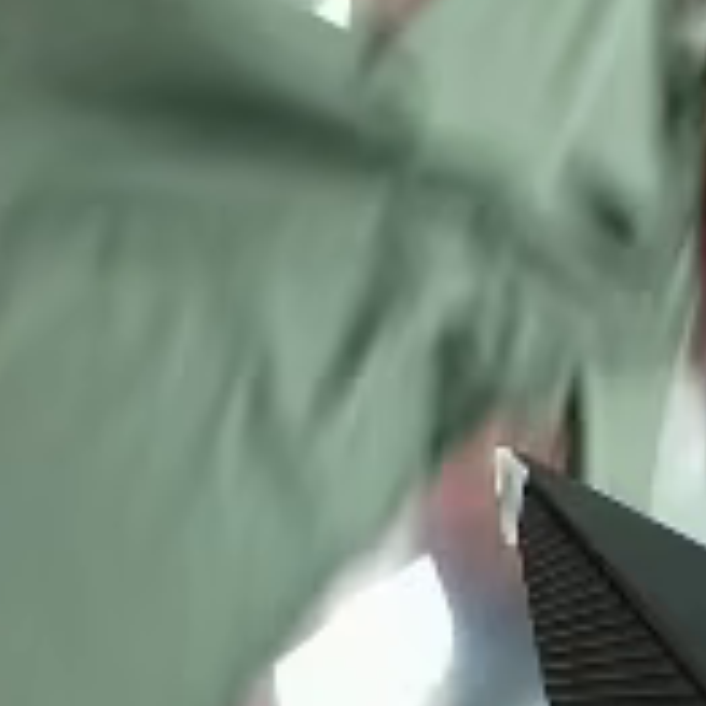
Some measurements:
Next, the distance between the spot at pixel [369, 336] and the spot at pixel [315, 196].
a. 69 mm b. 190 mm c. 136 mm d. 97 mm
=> a
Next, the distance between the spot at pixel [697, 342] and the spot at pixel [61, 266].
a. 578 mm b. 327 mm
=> a
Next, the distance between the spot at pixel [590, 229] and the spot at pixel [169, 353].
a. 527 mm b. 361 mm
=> b
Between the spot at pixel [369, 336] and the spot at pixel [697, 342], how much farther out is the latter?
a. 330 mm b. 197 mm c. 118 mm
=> a
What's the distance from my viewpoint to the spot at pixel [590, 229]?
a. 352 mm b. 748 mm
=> b
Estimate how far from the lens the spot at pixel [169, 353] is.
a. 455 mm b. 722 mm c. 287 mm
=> a
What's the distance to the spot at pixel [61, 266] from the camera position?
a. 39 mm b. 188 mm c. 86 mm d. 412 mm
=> d
